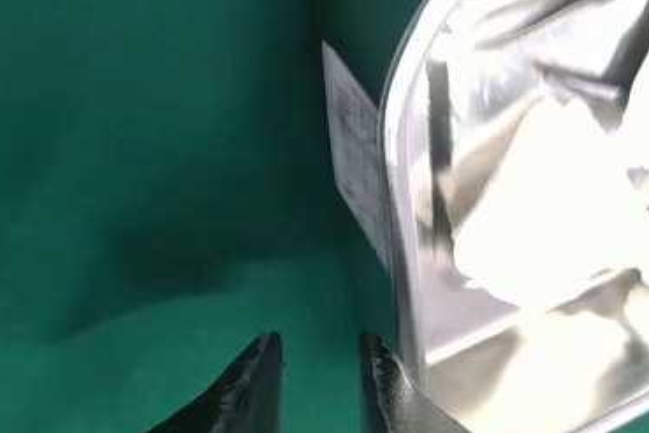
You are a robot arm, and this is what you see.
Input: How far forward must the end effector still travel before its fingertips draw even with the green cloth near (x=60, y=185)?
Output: 1.0 cm
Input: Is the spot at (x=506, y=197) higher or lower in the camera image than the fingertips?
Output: higher
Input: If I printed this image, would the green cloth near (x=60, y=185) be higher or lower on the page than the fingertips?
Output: higher
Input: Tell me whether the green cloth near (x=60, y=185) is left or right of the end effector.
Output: left
